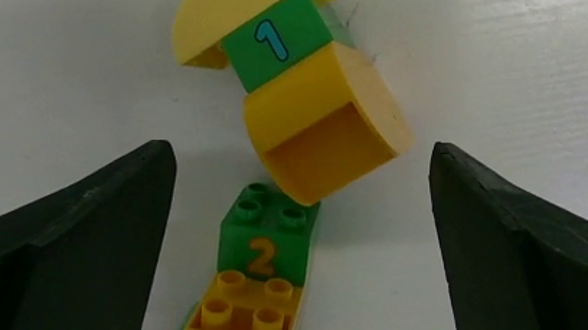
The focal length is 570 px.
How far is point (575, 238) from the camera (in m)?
0.081
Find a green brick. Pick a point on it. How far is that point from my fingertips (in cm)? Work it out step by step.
Where the fingertips would meet: at (298, 151), depth ≈ 14.9 cm
Green brick: at (267, 229), depth ≈ 19.2 cm
Ahead = object depth - fingertip depth = 19.2 - 14.9 = 4.3 cm
Right of the fingertips ≈ -1.2 cm
Down from the fingertips ≈ 3.2 cm
Distance = √(ahead² + right² + down²) = √(4.3² + (-1.2)² + 3.2²) = 5.5 cm
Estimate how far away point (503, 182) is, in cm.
10.8
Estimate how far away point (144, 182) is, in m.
0.126
